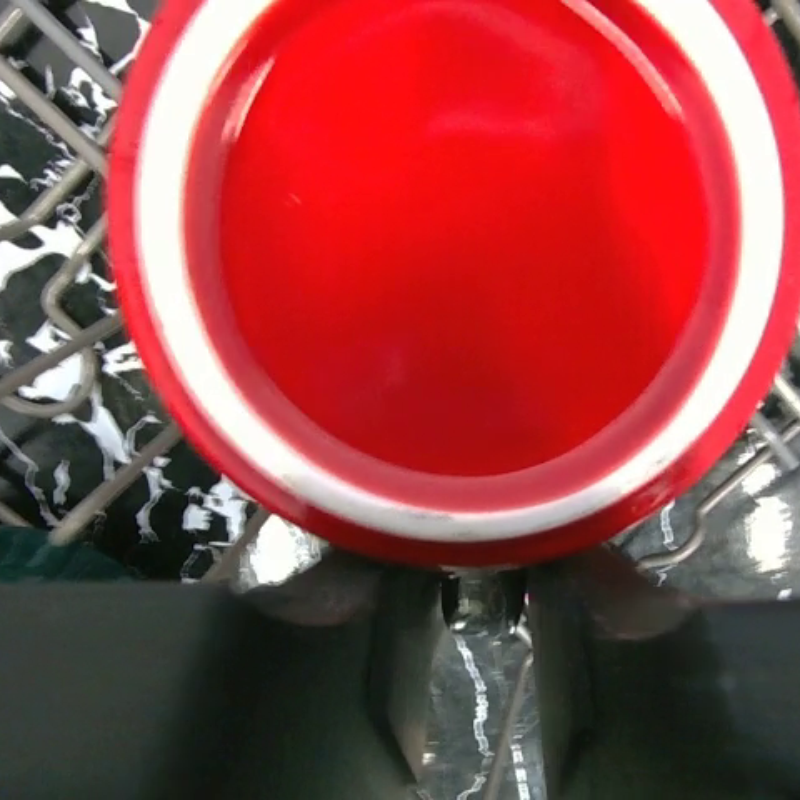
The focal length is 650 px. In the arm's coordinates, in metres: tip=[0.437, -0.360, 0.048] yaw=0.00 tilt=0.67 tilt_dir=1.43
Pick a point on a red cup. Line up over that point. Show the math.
Red cup: pixel (460, 259)
Where the gripper would land: (482, 490)
Gap right in the image: about -0.010 m
Gap up in the image: about 0.050 m
Image right, in the arm's axes = (cos(yaw), sin(yaw)) = (cos(0.00), sin(0.00)) = (1.000, 0.000)
Image up, in the arm's axes = (-sin(yaw), cos(yaw)) = (0.000, 1.000)
Move = gap right * image right + gap up * image up = -0.010 * (1.000, 0.000) + 0.050 * (0.000, 1.000) = (-0.010, 0.050) m
New position = tip + move = (0.437, -0.360) + (-0.010, 0.050) = (0.427, -0.310) m
Length of the move = sqrt((-0.010)^2 + 0.050^2) = 0.051 m
Lined up already (within 0.02 m)? 0.051 >= 0.02, so no
